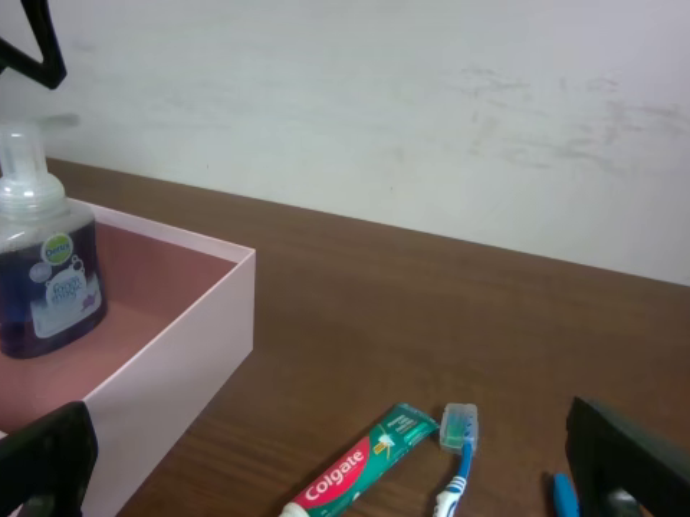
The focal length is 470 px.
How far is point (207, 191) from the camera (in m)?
0.679
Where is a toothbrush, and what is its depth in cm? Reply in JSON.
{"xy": [459, 430], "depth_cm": 31.0}
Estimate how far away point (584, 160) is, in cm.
53.5
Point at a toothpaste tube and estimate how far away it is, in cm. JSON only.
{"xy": [378, 453], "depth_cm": 28.4}
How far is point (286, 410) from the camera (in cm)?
32.8
